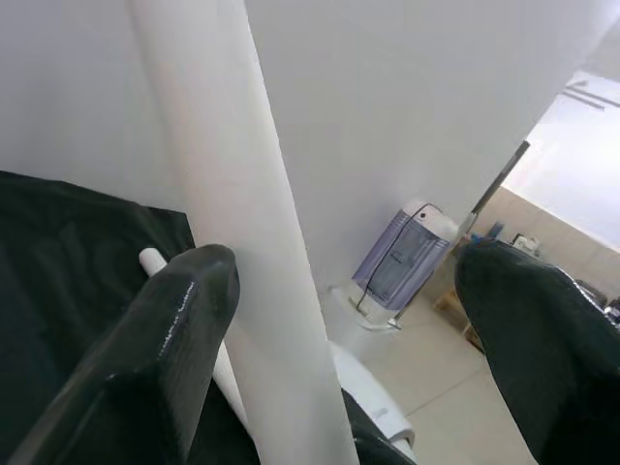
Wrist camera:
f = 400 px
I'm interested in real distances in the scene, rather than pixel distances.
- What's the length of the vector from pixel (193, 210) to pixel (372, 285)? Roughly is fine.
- Approx. 103 cm
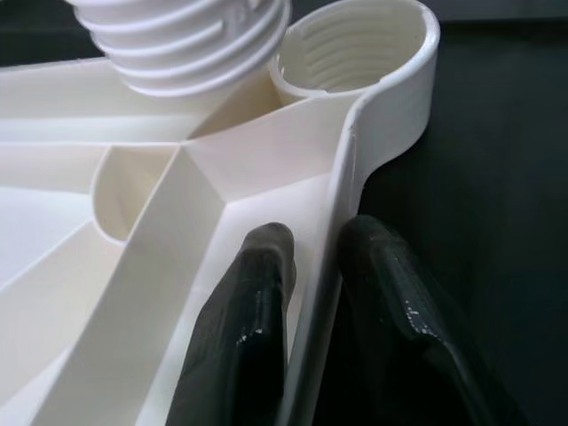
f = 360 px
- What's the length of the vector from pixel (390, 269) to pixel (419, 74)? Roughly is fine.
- Approx. 8 cm
